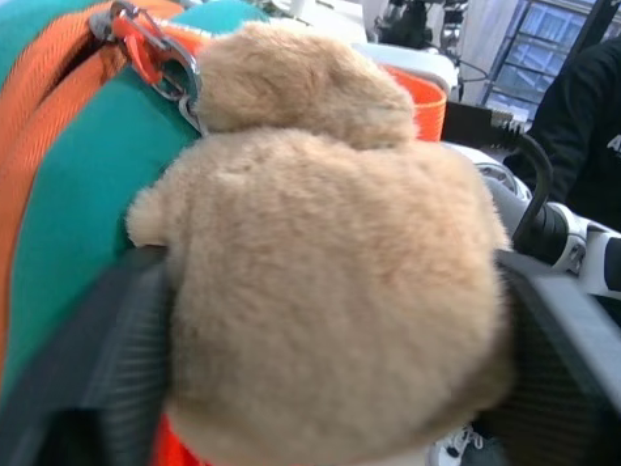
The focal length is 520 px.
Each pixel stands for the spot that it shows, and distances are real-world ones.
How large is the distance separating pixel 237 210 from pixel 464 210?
36 mm

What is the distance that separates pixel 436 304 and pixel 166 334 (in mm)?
41

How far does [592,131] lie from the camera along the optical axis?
98.1cm

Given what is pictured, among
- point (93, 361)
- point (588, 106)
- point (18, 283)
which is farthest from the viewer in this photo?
point (588, 106)

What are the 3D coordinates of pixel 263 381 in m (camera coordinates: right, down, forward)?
(-0.007, 0.022, 0.076)

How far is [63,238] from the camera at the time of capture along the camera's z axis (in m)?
0.089

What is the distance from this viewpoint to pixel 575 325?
2.91 inches

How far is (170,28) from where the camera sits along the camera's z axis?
0.344ft

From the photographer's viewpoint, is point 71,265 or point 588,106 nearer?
point 71,265

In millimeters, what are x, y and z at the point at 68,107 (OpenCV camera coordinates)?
(-47, -24, 96)

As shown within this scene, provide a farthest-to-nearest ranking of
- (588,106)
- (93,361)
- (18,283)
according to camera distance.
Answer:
(588,106), (18,283), (93,361)

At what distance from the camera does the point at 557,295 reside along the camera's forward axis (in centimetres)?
8.0

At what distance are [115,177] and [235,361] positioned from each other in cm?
4.2

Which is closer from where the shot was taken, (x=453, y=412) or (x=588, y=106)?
(x=453, y=412)

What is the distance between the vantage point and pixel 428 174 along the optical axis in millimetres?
83

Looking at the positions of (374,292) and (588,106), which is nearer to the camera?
(374,292)

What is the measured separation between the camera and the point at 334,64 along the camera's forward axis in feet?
0.313

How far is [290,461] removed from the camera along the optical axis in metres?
0.080

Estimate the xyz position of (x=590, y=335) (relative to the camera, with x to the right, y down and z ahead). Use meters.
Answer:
(0.038, 0.014, 0.072)

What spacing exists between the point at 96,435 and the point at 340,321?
35 mm

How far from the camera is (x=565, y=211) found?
1.204ft

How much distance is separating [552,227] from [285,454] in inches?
12.88
